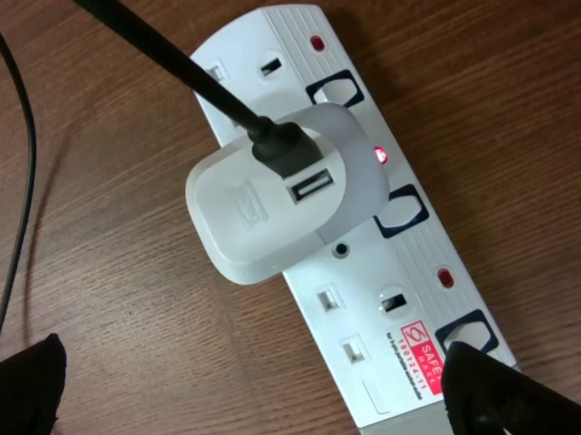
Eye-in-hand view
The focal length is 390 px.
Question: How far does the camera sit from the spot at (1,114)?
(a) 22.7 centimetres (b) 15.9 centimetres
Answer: (a)

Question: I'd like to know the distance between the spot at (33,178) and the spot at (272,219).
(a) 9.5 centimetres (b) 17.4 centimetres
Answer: (b)

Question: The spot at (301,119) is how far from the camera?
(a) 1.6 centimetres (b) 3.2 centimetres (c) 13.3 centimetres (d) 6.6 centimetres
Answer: (c)

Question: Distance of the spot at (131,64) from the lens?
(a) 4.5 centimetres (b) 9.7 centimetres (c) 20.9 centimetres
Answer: (c)

